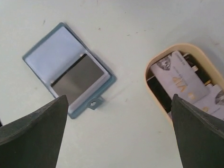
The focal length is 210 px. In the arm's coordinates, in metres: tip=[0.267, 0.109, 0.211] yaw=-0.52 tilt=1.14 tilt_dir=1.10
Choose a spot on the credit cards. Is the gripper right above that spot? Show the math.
Credit cards: pixel (184, 82)
Going straight down, the gripper lands at: (132, 116)
Error right in the picture ≈ 0.083 m
Error up in the picture ≈ 0.050 m
Picture right, in the arm's axes = (cos(yaw), sin(yaw)) = (cos(-0.52), sin(-0.52)) = (0.868, -0.497)
Picture up, in the arm's axes = (-sin(yaw), cos(yaw)) = (0.497, 0.868)
Move = error right × picture right + error up × picture up = 0.083 × (0.868, -0.497) + 0.050 × (0.497, 0.868) = (0.097, 0.002) m
New position = tip + move = (0.267, 0.109) + (0.097, 0.002) = (0.364, 0.111) m
Length of the move = √(0.097² + 0.002²) = 0.097 m
Lined up (within 0.02 m)? 0.097 ≥ 0.02, so no
